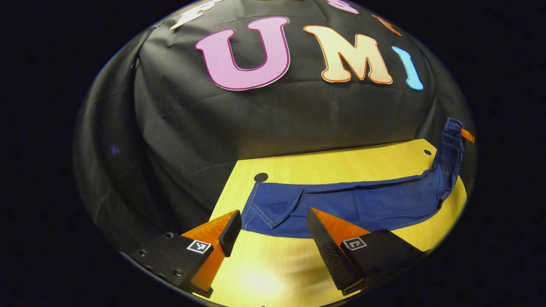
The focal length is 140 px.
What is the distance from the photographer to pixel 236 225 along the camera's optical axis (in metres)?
0.12

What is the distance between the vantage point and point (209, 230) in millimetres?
91

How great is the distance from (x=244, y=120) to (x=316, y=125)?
265 millimetres

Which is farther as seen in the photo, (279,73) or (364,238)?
(279,73)

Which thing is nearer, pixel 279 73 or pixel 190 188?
pixel 279 73

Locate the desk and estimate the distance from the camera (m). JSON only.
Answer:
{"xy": [341, 164], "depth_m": 0.469}

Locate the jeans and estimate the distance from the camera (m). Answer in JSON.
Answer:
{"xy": [354, 205], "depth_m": 0.293}

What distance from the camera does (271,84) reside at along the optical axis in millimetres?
380

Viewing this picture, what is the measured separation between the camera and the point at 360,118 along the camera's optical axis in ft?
1.42

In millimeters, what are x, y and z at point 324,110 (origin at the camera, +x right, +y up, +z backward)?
(181, 182, -429)

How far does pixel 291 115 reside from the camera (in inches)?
17.91

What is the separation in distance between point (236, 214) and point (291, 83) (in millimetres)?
424

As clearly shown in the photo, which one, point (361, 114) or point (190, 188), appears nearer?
point (361, 114)

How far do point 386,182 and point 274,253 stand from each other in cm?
38.3

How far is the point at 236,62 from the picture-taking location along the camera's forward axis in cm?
32.4

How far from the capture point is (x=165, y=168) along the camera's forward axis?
55.4cm

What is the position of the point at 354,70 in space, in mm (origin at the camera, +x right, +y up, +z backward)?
(277, 329, -309)

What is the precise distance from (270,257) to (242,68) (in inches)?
23.47

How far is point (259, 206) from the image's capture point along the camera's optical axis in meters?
0.37
